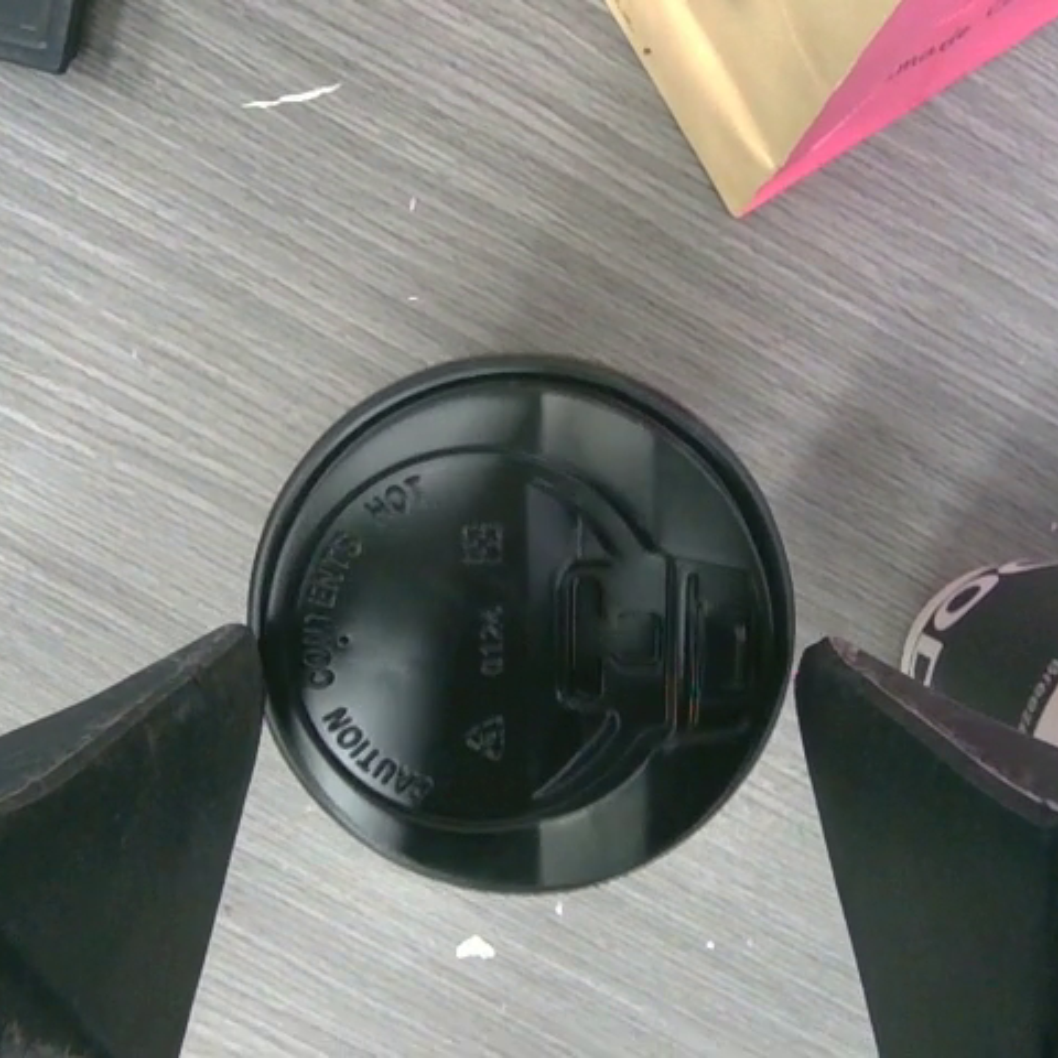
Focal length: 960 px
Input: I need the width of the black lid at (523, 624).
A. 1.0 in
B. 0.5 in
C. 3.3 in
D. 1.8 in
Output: C.
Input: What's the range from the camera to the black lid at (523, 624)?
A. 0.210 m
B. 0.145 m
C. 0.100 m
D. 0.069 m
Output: B.
